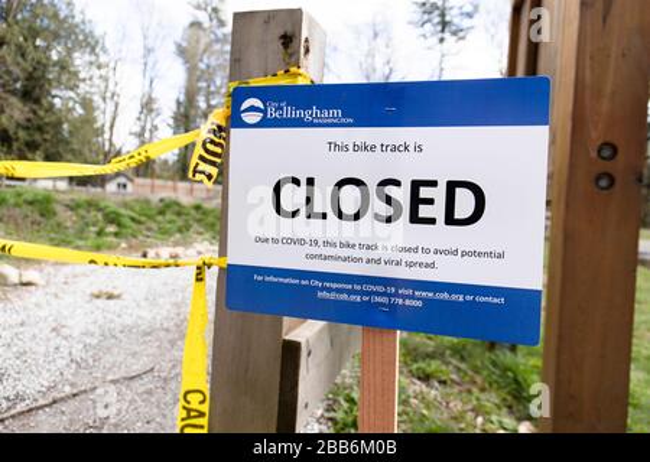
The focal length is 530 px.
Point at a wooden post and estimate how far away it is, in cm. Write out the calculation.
Pixel: (256, 331)
Opposite edges: (239, 429), (276, 10)
Apparent size = sqrt((276 - 239)^2 + (429 - 10)^2) = 421 px
Real size ≈ 68.0 cm
Distance = focal length * real size / apparent size = 530 * 68.0 / 421 = 85.6 cm
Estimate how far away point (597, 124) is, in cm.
93.0
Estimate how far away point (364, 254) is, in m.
0.669
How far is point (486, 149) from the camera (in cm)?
63.2
